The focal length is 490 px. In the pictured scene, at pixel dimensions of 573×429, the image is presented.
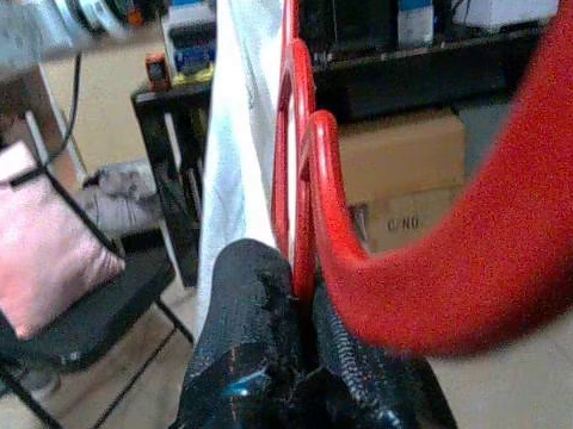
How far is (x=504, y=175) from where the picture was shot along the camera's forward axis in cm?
5.4

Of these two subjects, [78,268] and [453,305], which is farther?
[78,268]

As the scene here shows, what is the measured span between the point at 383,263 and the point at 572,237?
21 millimetres

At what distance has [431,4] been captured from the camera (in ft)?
4.318

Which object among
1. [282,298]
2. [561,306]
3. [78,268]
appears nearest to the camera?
[561,306]

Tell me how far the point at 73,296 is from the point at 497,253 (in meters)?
1.034

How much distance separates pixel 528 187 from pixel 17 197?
1.040m

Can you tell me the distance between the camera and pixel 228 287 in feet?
0.250

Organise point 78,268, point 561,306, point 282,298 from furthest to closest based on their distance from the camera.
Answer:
point 78,268
point 282,298
point 561,306

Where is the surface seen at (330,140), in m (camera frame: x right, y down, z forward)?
(0.007, -0.012, 0.078)

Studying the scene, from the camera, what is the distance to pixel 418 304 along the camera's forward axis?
5.5 cm

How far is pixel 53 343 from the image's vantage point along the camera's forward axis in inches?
33.86

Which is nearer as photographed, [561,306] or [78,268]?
[561,306]

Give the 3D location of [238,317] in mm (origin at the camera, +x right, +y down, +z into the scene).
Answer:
(-7, 15, 69)

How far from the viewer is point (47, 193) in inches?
38.33

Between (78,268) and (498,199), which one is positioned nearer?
(498,199)

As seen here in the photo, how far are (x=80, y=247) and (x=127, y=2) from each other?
2.297 feet

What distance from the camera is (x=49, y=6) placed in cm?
39.3

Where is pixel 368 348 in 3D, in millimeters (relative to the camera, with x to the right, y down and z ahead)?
(11, 19, 67)

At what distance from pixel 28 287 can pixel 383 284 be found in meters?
0.986

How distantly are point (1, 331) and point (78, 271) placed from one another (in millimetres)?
192

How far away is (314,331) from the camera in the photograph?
0.243 feet

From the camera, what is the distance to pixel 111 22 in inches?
15.91
